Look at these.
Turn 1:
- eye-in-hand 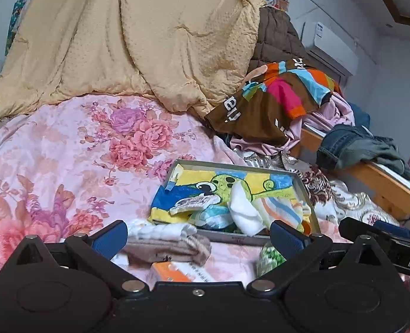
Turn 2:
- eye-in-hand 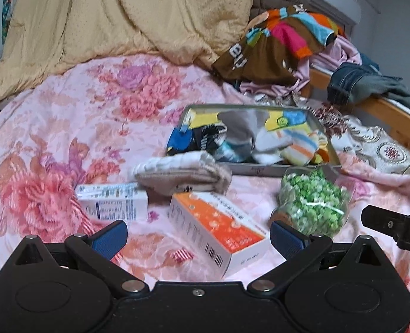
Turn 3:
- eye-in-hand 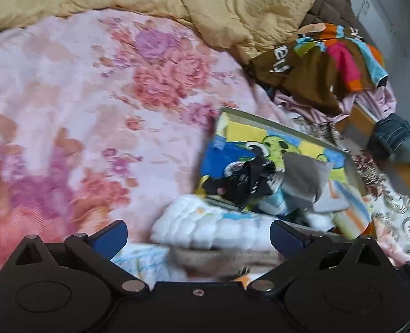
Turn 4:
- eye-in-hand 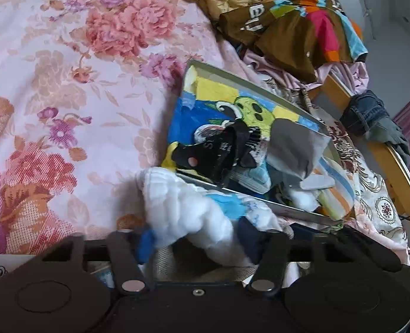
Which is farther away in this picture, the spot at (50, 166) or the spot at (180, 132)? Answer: the spot at (180, 132)
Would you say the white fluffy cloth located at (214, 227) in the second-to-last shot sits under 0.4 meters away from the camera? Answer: yes
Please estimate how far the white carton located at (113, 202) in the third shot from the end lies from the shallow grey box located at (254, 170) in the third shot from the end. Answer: around 0.261 meters
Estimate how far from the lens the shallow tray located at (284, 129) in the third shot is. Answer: around 0.483 meters
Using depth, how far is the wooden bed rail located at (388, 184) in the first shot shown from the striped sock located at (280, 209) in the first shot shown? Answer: around 0.368 meters
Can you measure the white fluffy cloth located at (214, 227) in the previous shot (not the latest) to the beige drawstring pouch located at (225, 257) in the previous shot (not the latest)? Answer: around 0.030 meters
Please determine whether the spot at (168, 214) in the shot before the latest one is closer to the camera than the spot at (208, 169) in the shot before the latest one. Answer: yes
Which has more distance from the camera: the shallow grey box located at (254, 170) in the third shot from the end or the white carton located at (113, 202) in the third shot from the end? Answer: the shallow grey box
